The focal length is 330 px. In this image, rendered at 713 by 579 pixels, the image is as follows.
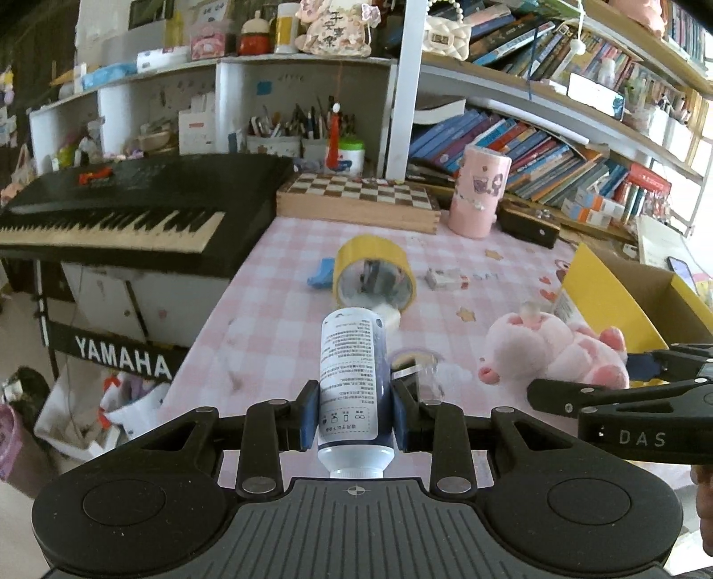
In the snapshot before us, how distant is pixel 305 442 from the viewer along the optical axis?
0.330ft

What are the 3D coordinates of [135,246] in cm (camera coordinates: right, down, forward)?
(-35.5, -9.6, 43.8)

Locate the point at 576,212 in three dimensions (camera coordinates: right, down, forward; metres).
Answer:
(0.554, -0.241, 0.692)

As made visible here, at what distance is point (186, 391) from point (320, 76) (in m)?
0.871

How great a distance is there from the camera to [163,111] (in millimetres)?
806

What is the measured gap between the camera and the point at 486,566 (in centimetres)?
3.7

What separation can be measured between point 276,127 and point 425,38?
1.370 feet

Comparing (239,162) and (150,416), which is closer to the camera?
(239,162)

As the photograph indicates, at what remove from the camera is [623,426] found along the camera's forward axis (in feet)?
0.293

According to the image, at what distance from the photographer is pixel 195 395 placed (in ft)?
0.867

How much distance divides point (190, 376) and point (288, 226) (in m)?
0.333

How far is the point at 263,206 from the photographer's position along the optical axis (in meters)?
0.528

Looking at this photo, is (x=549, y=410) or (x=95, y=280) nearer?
(x=549, y=410)

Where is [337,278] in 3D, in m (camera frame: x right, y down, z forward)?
(-0.021, -0.029, 0.337)

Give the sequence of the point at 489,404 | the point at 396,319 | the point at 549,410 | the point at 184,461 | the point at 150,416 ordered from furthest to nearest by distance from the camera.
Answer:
the point at 150,416 > the point at 396,319 > the point at 489,404 > the point at 549,410 > the point at 184,461

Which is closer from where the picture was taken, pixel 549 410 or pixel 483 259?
pixel 549 410

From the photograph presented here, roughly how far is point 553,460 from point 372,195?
21.88 inches

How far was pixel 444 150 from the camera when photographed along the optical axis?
691mm

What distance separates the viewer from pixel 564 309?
38.0 cm

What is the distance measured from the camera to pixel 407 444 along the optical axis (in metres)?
0.096

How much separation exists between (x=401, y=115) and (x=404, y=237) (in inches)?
10.35

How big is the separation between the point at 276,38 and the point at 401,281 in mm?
609

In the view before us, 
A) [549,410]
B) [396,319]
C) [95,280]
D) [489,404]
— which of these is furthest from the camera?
[95,280]
